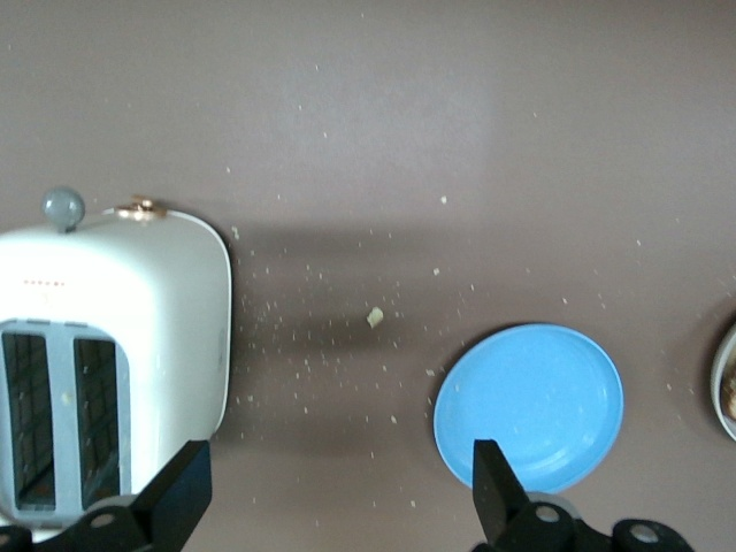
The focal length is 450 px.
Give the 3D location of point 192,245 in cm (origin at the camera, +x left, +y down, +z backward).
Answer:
(14.0, -2.8, -34.7)

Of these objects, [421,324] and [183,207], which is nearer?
[183,207]

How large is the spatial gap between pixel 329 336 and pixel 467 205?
0.610 feet

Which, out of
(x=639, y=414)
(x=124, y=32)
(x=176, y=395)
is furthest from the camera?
(x=639, y=414)

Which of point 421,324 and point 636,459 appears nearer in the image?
point 421,324

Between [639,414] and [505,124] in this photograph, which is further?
[639,414]

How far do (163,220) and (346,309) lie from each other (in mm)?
183

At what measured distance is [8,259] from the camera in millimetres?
254

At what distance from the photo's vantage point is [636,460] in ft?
1.650

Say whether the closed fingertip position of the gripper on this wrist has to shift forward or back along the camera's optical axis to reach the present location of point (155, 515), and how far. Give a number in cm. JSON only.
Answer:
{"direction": "back", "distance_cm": 5.0}

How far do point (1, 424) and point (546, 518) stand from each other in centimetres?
32.9

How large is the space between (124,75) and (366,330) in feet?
1.032

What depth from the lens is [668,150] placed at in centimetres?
42.1

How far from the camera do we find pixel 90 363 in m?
0.291

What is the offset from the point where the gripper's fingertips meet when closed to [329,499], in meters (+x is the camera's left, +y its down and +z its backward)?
(0.037, 0.181, -0.328)

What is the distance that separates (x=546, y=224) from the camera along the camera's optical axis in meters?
0.432

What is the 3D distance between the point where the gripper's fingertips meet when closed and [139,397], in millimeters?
176

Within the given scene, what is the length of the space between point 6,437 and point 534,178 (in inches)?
17.96

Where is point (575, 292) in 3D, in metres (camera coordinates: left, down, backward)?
(-0.206, 0.012, -0.450)

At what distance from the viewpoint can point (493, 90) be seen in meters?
0.400

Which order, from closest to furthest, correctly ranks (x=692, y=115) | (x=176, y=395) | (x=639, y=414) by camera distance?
(x=176, y=395)
(x=692, y=115)
(x=639, y=414)

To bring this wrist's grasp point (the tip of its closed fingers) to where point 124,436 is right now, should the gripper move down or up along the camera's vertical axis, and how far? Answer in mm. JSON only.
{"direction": "down", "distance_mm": 37}

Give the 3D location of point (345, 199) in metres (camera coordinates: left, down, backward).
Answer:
(0.025, -0.076, -0.416)

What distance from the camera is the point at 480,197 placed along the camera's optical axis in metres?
0.422

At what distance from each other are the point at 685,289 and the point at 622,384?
11.9 centimetres

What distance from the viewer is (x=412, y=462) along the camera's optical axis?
19.17 inches

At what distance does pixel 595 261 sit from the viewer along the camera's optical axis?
0.444 meters
